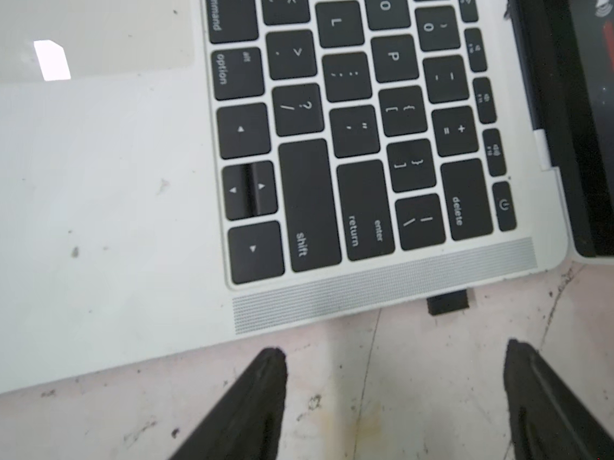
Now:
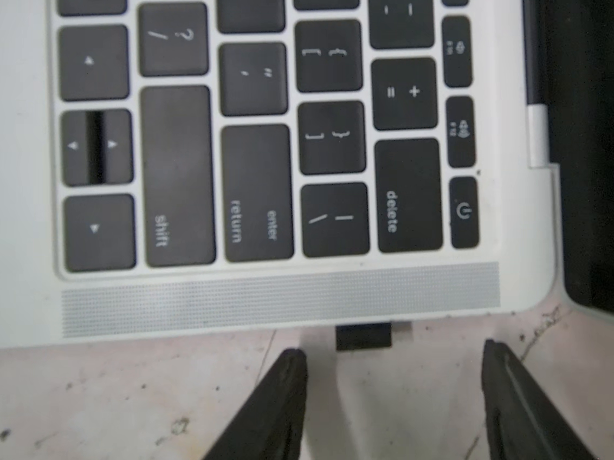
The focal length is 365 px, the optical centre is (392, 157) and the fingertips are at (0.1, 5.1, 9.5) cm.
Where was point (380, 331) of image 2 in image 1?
[461, 296]
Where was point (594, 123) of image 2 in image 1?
[578, 136]
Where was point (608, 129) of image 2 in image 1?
[587, 140]
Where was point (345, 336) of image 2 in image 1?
[437, 303]
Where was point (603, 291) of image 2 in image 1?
[601, 242]
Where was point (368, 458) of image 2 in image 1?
[457, 404]
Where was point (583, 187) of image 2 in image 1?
[577, 178]
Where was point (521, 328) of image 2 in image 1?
[549, 287]
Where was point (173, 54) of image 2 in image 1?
[299, 119]
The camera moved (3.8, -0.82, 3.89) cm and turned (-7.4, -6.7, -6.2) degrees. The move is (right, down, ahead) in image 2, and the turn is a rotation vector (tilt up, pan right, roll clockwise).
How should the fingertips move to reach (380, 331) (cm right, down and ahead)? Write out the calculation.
Match in image 1: (461, 296)
Lens distortion: small
With the camera's turn undone = (461, 296) rotated by (7.4, 6.7, 6.2) degrees = (490, 256)
Disparity in x = 490 − 380 = 110 px
Pixels from centre = 490 − 392 = 98 px
Depth = (focal length × move right − pixels from centre × move ahead) ÷ disparity = (365 × 3.8 − 98 × 3.89) ÷ 110 = (1387 − 381.22) ÷ 110 = 1005.78 ÷ 110 = 9.1 cm
Right of the camera ≈ -0.3 cm
Down from the camera ≈ 4.1 cm
Offset = (right, down, depth) − fingertips = (-0.3, 4.1, 9.1) − (0.1, 5.1, 9.5) = (-0.4, -1.0, -0.4) cm
If I closed now, would that point be between the fingertips? maybe
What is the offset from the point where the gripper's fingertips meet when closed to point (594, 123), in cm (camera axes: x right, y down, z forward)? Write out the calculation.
Match in image 1: (578, 136)
Lens distortion: small
With the camera's turn undone = (578, 136) rotated by (7.4, 6.7, 6.2) degrees = (642, 109)
Disparity in x = 642 − 594 = 48 px
Pixels from centre = 642 − 392 = 250 px
Depth = (focal length × move right − pixels from centre × move ahead) ÷ disparity = (365 × 3.8 − 250 × 3.89) ÷ 48 = (1387 − 972.5) ÷ 48 = 414.5 ÷ 48 = 8.6 cm
Right of the camera = (x − centre x) × depth ÷ focal length = (594 − 392) × 8.6 ÷ 365 = 4.8 cm
Down from the camera = (y − centre y) × depth ÷ focal length = (123 − 157) × 8.6 ÷ 365 = -0.8 cm
Offset = (right, down, depth) − fingertips = (4.8, -0.8, 8.6) − (0.1, 5.1, 9.5) = (4.7, -5.9, -0.9) cm
If I closed now, would that point be between the fingertips? no
